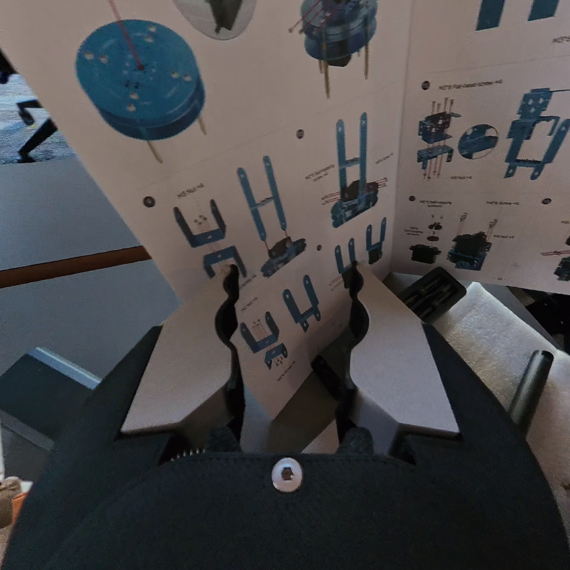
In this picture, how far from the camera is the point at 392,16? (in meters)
0.149
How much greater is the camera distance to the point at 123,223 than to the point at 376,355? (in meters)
0.211
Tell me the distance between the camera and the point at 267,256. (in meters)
0.155
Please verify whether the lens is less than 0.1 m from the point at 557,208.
no
